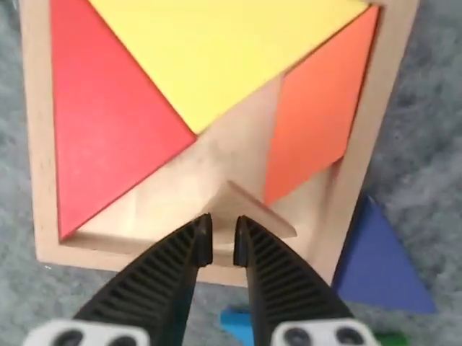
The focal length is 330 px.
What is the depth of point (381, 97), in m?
0.112
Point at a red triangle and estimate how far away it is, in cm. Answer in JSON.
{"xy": [101, 122], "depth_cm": 11.5}
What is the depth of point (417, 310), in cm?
14.2
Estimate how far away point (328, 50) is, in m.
0.106
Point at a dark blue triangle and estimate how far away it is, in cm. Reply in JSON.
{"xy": [379, 266], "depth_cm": 13.4}
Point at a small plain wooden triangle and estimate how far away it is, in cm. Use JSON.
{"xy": [253, 208], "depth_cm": 13.1}
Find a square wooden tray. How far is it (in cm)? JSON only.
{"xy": [40, 216], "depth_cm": 12.9}
